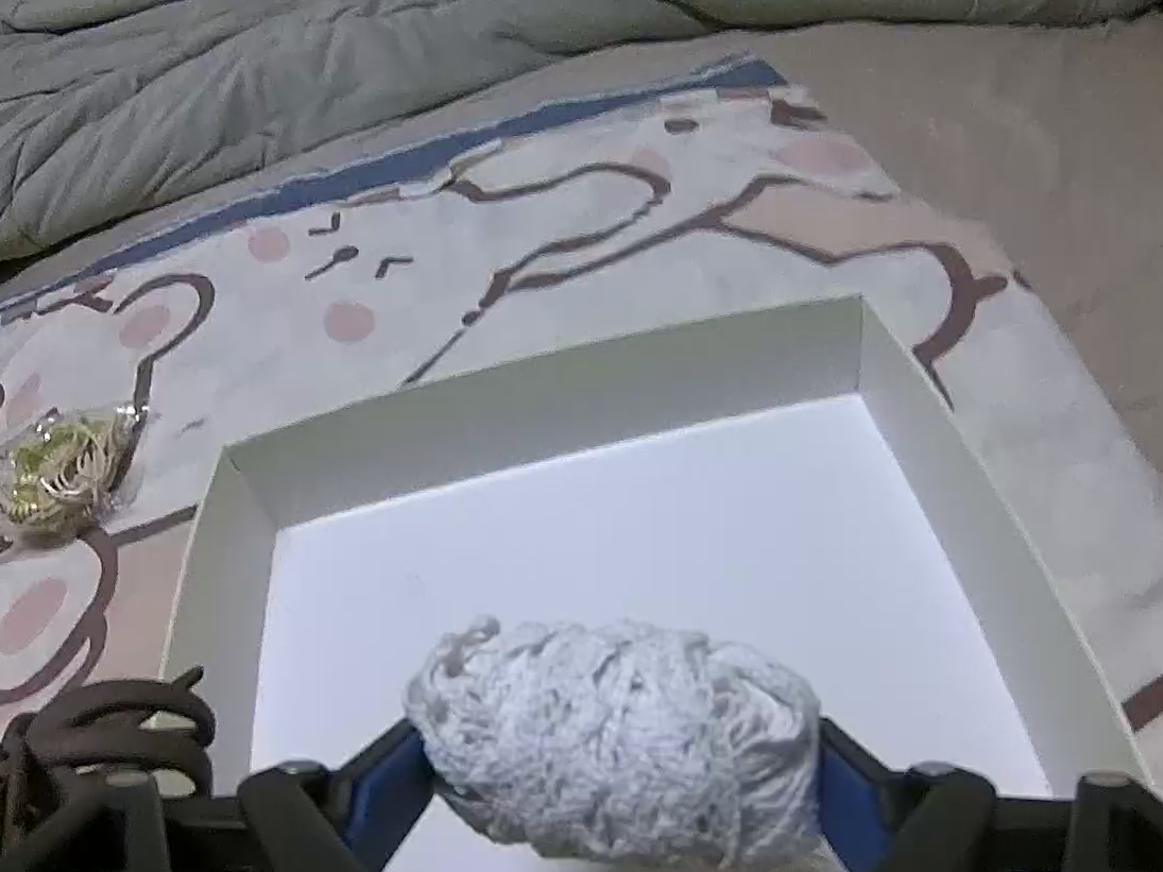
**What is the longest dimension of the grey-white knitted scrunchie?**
6.1 cm

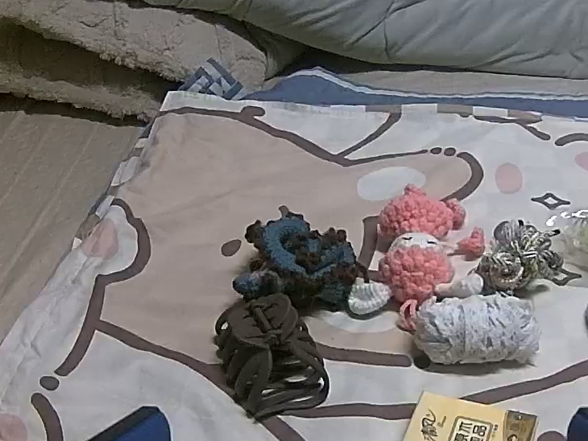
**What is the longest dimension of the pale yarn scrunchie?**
8.4 cm

